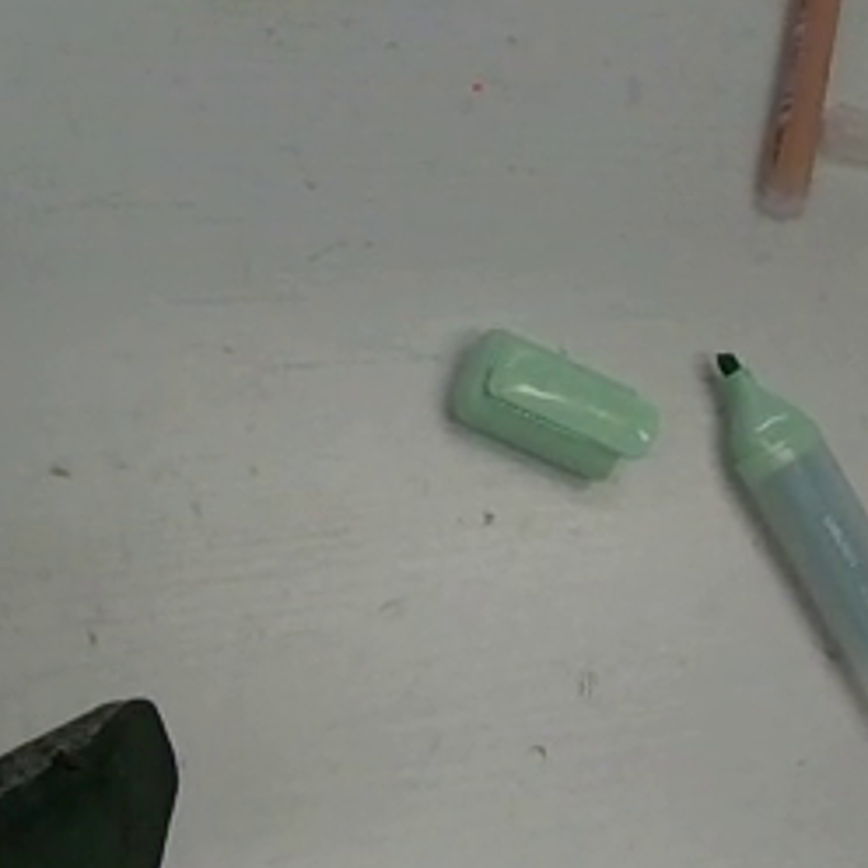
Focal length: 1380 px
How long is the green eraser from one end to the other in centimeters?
5.0
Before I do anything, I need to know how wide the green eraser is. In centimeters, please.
2.4
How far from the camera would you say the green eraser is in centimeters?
31.5
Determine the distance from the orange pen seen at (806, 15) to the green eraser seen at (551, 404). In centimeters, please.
13.5
